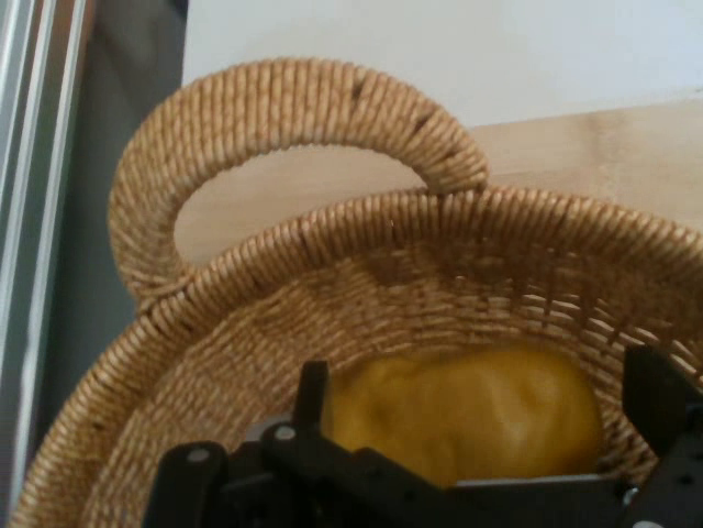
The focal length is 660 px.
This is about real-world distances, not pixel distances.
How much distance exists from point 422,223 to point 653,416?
0.258 ft

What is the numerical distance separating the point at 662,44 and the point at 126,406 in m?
0.243

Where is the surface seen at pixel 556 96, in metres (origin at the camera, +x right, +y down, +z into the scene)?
(0.084, -0.069, 0.276)

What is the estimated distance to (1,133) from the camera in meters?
0.430

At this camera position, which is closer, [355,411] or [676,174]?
[355,411]

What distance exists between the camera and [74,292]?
19.49 inches

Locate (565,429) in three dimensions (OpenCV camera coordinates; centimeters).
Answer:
(5.9, 4.6, 18.6)

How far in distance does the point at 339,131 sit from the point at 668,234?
87mm

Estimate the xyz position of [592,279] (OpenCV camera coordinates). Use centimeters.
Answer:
(7.2, 0.5, 20.0)

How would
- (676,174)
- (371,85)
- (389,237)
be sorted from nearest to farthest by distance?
1. (371,85)
2. (389,237)
3. (676,174)

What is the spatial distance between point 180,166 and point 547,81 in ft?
0.582

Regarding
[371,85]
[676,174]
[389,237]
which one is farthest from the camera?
[676,174]

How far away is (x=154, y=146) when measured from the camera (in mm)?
166

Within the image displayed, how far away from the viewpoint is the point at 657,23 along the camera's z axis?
0.272 meters

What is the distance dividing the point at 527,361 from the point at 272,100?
10.3cm

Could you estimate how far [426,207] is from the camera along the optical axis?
189mm

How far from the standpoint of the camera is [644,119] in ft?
0.845

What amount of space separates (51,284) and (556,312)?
1.163 feet

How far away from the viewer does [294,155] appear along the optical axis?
11.57 inches

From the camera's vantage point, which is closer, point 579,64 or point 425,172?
point 425,172

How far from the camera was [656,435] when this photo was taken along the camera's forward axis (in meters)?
0.152

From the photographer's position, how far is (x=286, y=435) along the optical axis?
12.7cm
